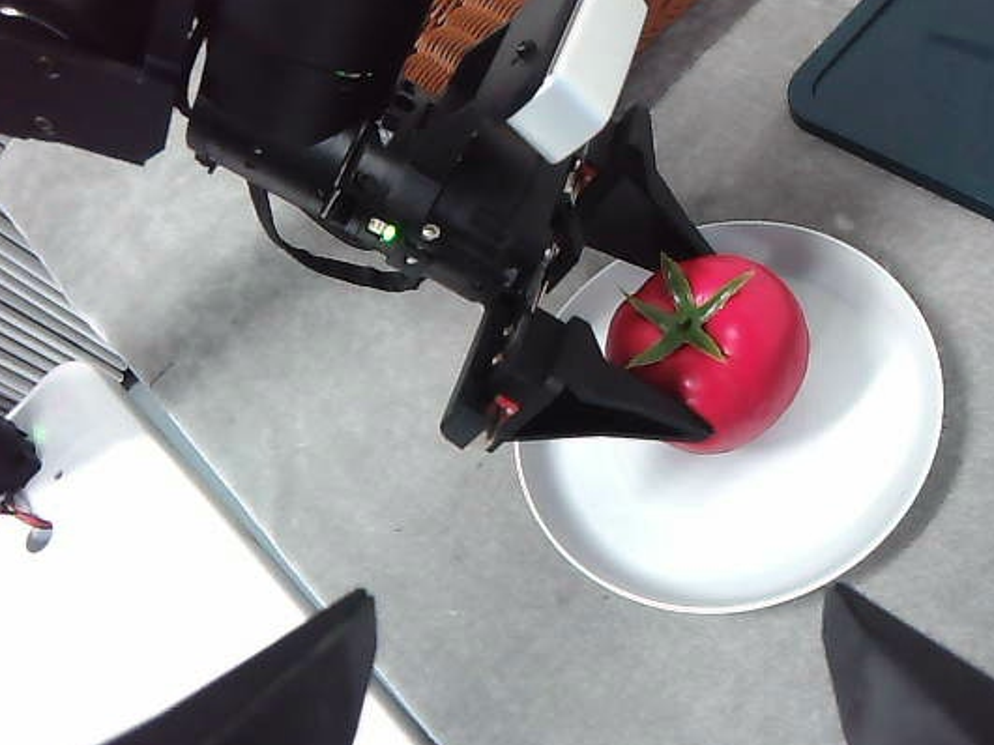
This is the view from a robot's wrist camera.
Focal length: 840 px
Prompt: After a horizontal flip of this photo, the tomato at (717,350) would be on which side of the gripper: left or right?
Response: Left

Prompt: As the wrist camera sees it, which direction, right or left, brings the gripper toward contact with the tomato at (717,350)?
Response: Right

